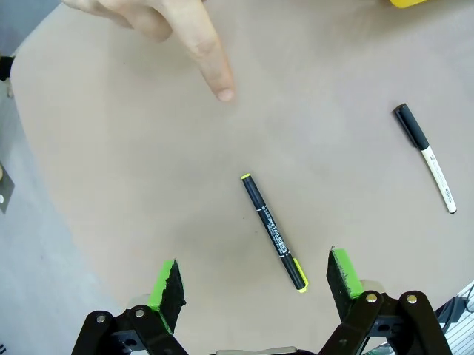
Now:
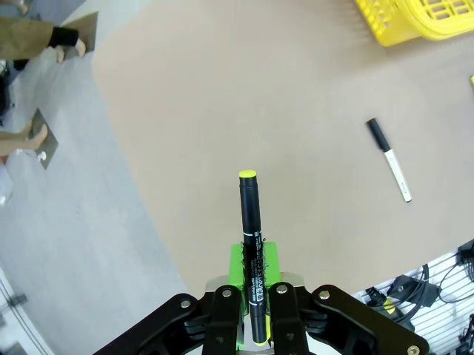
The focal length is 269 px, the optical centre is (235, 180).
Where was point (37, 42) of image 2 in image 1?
out of view
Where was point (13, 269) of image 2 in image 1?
out of view
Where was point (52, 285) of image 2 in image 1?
[29, 337]
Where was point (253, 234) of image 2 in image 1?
moved
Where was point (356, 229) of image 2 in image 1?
[392, 263]
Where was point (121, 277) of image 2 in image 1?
hidden
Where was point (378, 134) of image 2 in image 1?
[412, 125]
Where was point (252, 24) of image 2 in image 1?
out of view
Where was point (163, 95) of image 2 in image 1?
[94, 103]
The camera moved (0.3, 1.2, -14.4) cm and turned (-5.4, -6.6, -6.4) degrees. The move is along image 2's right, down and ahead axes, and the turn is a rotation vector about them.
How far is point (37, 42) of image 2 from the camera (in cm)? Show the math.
In image 1: out of view, so can't triangulate
Estimated depth ≈ 106.4 cm
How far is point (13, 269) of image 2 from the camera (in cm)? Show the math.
In image 1: out of view, so can't triangulate
Estimated depth ≈ 219.4 cm
